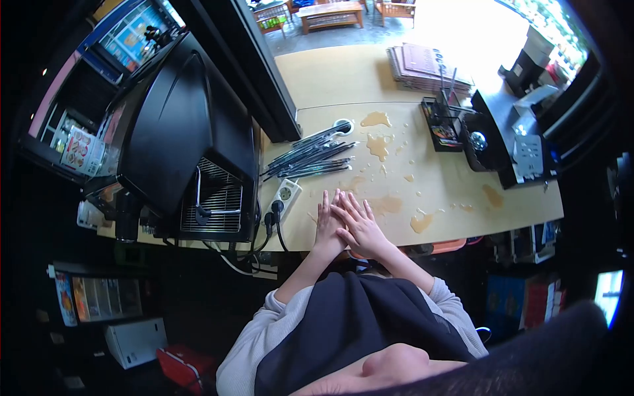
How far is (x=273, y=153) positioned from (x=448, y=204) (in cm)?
57.6

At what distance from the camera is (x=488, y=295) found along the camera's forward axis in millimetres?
1096

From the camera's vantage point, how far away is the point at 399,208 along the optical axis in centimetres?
53.9

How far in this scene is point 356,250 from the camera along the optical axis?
1.416 feet

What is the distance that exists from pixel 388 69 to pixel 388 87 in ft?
0.33

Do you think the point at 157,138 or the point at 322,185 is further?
the point at 322,185

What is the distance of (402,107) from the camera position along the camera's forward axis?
0.60 metres

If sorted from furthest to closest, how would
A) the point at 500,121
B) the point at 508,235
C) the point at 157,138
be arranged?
the point at 508,235, the point at 500,121, the point at 157,138

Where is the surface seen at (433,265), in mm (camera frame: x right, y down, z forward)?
(883, 477, 1362)

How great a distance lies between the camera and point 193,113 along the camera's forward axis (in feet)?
0.90

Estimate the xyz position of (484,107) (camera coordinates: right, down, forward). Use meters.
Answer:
(0.571, -0.340, 0.473)

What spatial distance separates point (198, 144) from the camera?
0.970 feet

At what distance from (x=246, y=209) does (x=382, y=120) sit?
506 mm

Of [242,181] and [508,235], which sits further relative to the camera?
[508,235]

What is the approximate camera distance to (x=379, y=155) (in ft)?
1.90

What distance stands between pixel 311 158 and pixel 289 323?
18.02 inches

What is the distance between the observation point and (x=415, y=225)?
521 mm

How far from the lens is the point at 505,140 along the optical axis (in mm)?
426

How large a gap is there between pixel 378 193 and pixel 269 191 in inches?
12.71

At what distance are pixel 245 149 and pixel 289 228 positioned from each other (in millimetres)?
254

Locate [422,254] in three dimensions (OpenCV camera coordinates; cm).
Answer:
(53.0, 26.5, 94.8)

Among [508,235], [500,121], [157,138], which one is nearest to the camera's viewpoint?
[157,138]

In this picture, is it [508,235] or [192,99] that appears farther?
[508,235]
